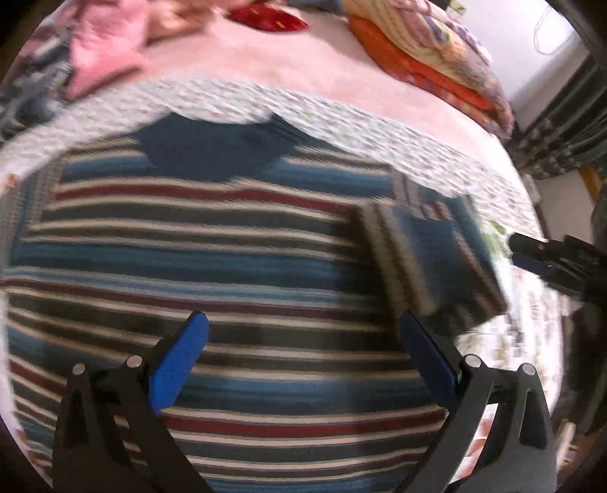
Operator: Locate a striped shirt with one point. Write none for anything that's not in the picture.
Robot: [213, 273]
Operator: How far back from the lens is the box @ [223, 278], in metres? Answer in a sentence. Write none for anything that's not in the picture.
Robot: none
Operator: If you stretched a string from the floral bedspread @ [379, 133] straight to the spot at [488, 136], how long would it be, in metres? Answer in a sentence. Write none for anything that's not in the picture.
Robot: The actual distance between the floral bedspread @ [379, 133] and the spot at [488, 136] is close to 0.602 meters.
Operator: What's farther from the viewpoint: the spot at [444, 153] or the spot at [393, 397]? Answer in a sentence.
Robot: Of the spot at [444, 153] and the spot at [393, 397], the one farther from the camera is the spot at [444, 153].
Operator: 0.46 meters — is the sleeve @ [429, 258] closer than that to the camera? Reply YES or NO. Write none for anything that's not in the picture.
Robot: YES
